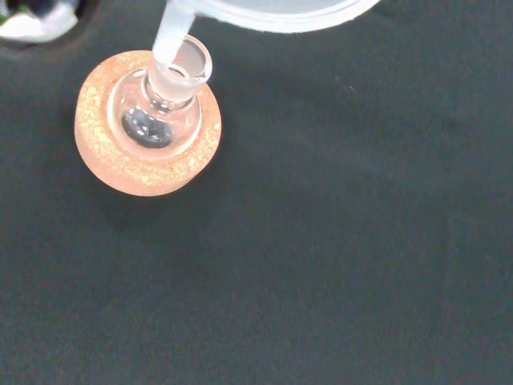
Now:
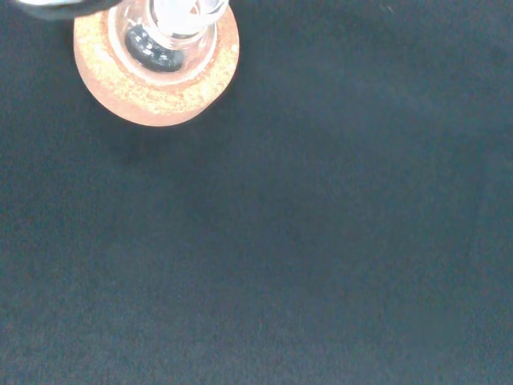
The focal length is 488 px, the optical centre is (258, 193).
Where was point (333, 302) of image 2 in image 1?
[315, 355]
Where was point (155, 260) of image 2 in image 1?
[147, 320]
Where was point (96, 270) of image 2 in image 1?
[92, 332]
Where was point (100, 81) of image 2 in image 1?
[99, 159]
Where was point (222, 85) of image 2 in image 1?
[207, 158]
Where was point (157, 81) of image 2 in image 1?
[149, 156]
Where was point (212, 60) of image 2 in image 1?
[197, 137]
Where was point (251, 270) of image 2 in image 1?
[237, 327]
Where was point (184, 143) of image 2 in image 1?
[173, 210]
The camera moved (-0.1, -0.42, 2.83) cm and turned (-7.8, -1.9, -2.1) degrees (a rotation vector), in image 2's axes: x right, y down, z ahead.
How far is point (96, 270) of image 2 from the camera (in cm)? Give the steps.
In image 1: (92, 332)
Lens distortion: small
Corrected for the turn = (92, 332) rotated by (7.8, 1.9, 2.1) degrees = (111, 256)
Parallax in x = 111 - 96 = 15 px
Pixels from centre = 111 - 258 = -147 px
Depth = (focal length * move right - pixels from centre * move ahead) / parallax = (488 * (-0.1) - (-147) * 2.83) / 15 = (-48.8 - (-416.01)) / 15 = 367.21 / 15 = 24.5 cm
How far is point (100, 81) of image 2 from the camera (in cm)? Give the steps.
In image 1: (99, 159)
Lens distortion: small
Corrected for the turn = (99, 159) rotated by (7.8, 1.9, 2.1) degrees = (116, 86)
Parallax in x = 116 - 100 = 16 px
Pixels from centre = 116 - 258 = -142 px
Depth = (focal length * move right - pixels from centre * move ahead) / parallax = (488 * (-0.1) - (-142) * 2.83) / 16 = (-48.8 - (-401.86)) / 16 = 353.06 / 16 = 22.1 cm
